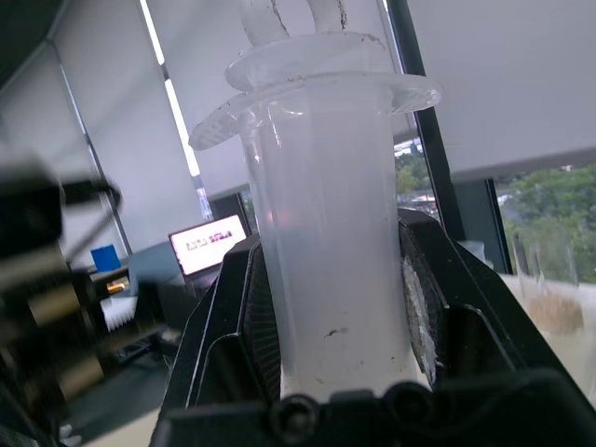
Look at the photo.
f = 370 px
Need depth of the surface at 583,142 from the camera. 26 inches
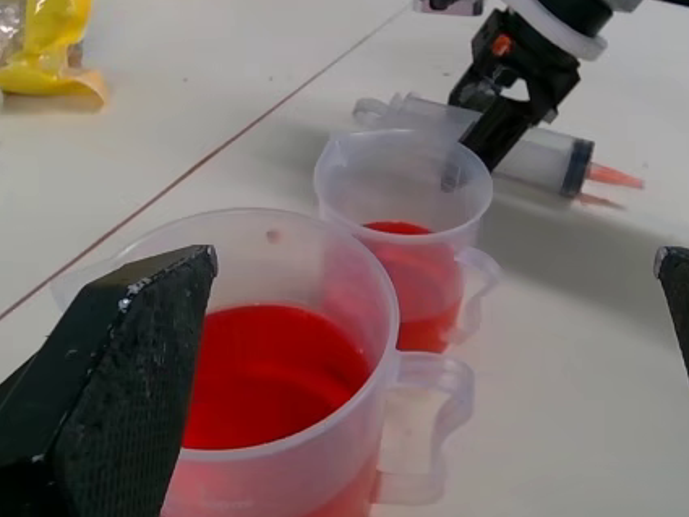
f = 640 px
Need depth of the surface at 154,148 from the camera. 16 inches
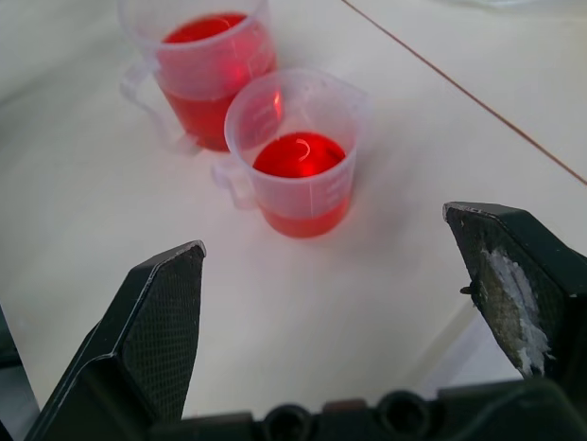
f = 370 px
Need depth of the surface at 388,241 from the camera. 10 inches
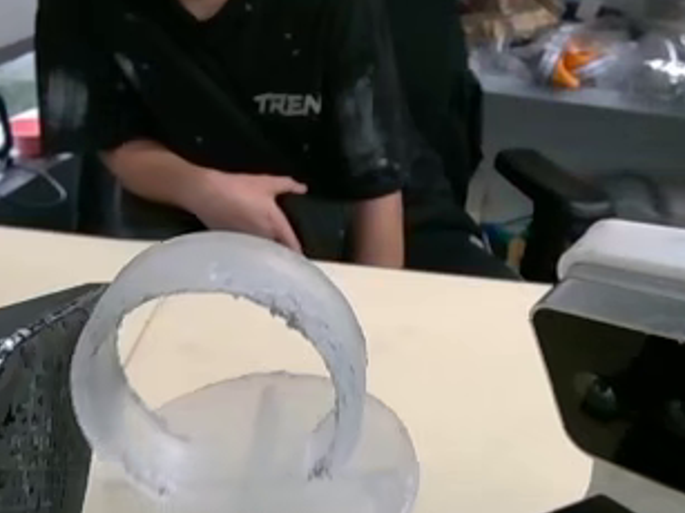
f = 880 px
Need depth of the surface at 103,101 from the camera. 41 inches
